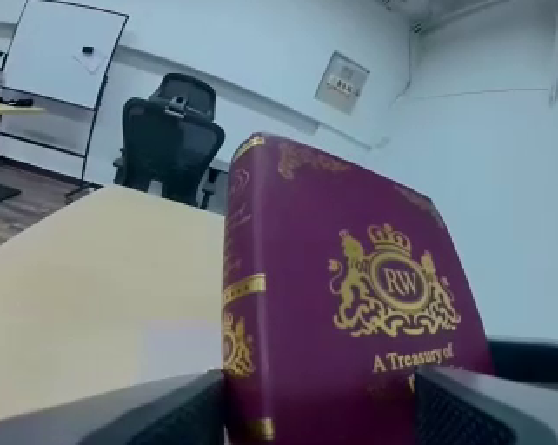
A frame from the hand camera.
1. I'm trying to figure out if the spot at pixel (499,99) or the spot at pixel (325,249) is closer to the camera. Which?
the spot at pixel (325,249)
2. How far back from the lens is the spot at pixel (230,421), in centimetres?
7 cm
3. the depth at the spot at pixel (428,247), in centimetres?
12 cm
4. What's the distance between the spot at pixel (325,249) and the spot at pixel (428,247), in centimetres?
6 cm
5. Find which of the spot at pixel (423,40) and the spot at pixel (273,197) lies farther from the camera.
the spot at pixel (423,40)
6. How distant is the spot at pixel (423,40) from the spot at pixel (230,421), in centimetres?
359 cm
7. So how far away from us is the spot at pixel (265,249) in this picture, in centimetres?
9 cm
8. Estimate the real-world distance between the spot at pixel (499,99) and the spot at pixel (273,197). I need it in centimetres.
222 cm
